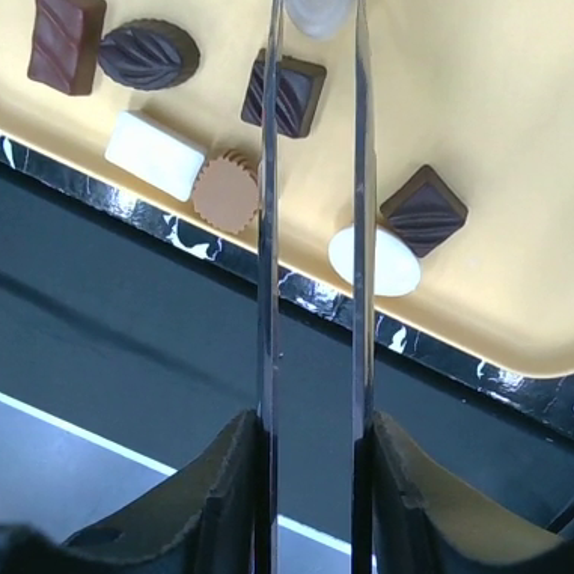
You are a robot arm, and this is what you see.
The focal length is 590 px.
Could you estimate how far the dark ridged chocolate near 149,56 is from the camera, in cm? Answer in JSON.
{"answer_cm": 21.3}
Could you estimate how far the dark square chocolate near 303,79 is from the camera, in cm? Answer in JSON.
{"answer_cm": 21.0}
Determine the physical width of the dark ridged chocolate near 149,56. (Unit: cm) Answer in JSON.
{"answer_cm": 2.4}
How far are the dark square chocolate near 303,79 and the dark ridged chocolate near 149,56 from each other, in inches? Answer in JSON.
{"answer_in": 2.2}
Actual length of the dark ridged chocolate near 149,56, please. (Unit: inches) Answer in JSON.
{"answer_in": 1.4}
